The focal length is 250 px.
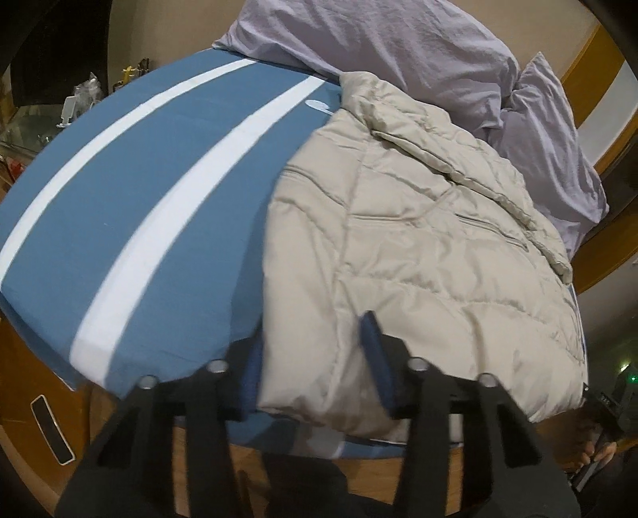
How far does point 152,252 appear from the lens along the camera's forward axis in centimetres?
12.6

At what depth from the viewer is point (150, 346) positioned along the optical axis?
0.335 ft

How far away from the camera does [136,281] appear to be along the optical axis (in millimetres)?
114

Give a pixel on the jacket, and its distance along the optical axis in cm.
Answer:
(419, 255), 15.1 cm

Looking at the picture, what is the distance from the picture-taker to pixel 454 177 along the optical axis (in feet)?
0.762

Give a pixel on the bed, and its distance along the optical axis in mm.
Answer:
(132, 223), 128 mm

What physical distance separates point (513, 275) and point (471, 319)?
7.9cm

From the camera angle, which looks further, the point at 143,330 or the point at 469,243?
the point at 469,243

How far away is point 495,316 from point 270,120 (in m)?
0.280

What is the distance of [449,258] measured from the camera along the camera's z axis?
16.0 cm

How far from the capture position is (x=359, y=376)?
99 millimetres

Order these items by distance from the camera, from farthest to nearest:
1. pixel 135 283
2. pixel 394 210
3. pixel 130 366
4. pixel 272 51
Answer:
pixel 272 51 > pixel 394 210 > pixel 135 283 > pixel 130 366

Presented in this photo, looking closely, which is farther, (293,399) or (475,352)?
(475,352)

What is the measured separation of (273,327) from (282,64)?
1.491 ft

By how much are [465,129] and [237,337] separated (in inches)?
22.58

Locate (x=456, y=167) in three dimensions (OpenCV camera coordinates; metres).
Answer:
(0.156, -0.104, 0.231)

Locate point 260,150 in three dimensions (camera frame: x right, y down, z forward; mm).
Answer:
(-52, -99, 201)

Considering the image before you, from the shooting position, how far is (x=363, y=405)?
9.2cm

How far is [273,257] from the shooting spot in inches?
4.50
